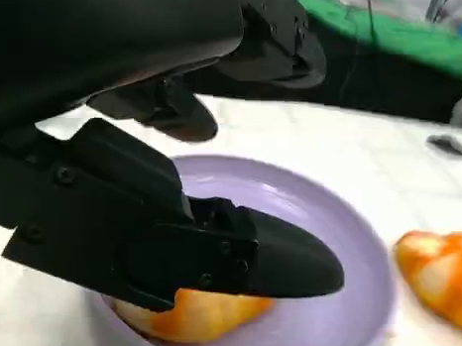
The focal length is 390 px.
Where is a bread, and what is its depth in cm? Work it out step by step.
Pixel: (188, 312)
Endpoints: (115, 313), (252, 320)
Apparent size = sqrt((252 - 115)^2 + (320 - 313)^2) = 137 px
Actual size ≈ 7.4 cm
Depth = focal length * actual size / apparent size = 390 * 7.4 / 137 = 21.1 cm
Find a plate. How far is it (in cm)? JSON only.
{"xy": [343, 308], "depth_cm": 23.8}
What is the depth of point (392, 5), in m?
1.159
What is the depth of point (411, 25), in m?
0.833
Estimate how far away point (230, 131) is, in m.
0.435
